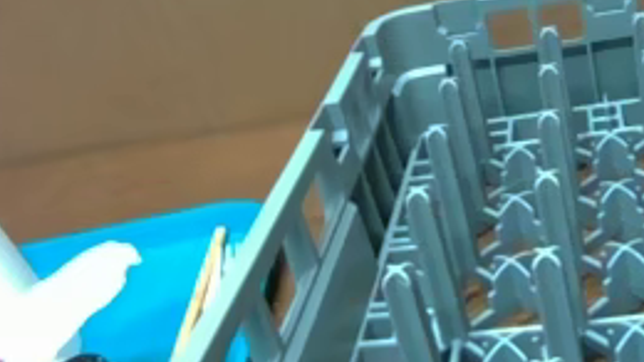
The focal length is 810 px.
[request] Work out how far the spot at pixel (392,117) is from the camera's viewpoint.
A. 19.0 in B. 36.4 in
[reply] A
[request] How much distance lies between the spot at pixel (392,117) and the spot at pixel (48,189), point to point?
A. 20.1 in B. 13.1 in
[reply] B
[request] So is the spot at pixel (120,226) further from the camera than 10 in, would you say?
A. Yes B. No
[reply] A
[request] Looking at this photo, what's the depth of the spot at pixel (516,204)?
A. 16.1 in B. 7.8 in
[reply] A
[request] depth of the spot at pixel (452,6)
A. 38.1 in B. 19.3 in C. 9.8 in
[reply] B
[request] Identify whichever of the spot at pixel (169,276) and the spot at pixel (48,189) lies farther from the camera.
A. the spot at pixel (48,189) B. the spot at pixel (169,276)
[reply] A
